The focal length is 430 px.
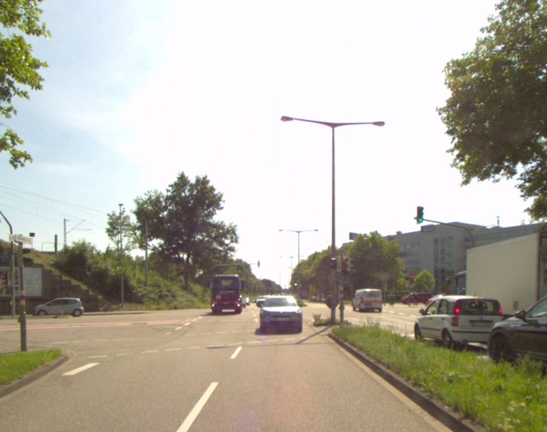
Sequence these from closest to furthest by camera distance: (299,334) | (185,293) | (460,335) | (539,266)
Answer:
(460,335), (539,266), (299,334), (185,293)

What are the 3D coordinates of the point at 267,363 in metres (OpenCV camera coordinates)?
(-0.17, 3.63, 10.12)

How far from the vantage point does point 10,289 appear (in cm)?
3478

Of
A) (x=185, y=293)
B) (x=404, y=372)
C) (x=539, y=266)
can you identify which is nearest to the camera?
(x=404, y=372)

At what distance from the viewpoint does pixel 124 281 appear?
4114 cm

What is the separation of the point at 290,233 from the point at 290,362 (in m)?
48.6

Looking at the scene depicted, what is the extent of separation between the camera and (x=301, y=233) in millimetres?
58204

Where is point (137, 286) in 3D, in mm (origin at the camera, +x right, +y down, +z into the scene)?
(-14274, 7343, 43967)

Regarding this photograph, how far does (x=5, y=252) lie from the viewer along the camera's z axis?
116 ft

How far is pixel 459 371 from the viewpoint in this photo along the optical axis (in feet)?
23.3

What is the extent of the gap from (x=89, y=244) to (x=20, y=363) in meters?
34.6

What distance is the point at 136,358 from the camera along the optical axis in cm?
1151

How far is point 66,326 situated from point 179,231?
43.8 meters

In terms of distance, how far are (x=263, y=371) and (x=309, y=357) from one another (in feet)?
7.26

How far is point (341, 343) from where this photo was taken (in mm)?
12631

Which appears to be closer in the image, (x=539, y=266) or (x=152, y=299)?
(x=539, y=266)

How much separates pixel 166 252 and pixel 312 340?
58.4 metres

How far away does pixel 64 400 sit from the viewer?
682 cm

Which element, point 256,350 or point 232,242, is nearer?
point 256,350

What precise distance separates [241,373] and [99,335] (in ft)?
38.4

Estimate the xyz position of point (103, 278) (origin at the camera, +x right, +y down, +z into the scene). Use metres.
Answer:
(-17.10, 6.28, 42.47)

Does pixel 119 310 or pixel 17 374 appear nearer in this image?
pixel 17 374

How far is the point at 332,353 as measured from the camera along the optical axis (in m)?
11.6
